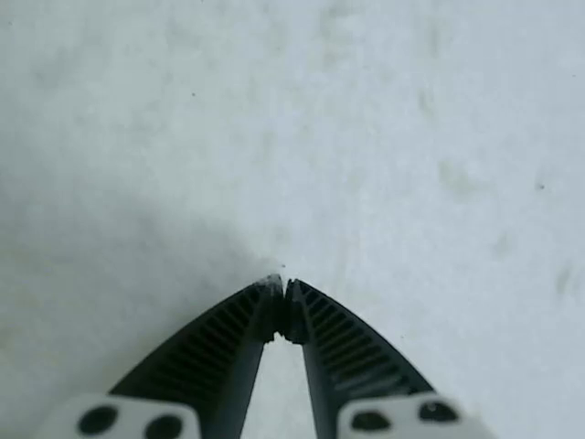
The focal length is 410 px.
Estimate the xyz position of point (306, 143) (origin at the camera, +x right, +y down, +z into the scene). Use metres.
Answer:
(0.002, -0.027, 0.144)

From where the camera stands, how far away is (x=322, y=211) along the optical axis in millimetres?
146

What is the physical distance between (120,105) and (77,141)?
16 millimetres

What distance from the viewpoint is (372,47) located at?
154 mm

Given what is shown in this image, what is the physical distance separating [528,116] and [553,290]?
2.99 inches

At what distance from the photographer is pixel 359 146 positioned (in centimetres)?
15.1

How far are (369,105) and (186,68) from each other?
0.066m

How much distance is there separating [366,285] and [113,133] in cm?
9.9

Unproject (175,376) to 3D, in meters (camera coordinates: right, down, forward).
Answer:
(-0.027, 0.034, 0.090)

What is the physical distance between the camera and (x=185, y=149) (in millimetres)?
132

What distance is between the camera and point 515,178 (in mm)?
174

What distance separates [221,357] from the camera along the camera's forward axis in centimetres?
9.5

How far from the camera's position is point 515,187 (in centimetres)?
17.4

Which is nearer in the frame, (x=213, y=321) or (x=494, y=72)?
(x=213, y=321)

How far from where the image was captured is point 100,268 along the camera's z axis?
12.3 centimetres

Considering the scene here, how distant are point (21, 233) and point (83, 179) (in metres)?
0.022

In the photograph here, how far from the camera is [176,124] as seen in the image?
0.430 feet

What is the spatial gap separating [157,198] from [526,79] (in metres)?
0.159

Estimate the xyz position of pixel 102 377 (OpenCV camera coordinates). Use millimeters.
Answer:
(-59, 46, 122)

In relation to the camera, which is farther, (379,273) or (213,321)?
(379,273)
